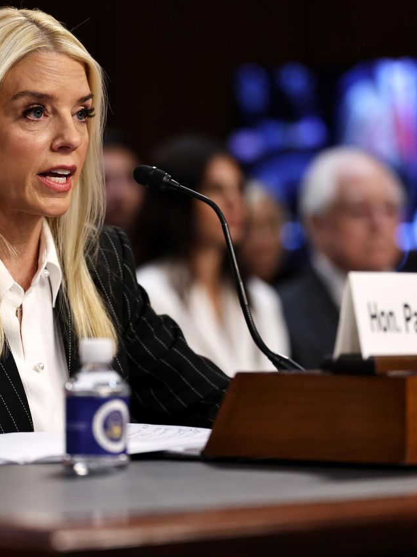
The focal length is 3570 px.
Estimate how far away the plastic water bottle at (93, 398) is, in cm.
349.7
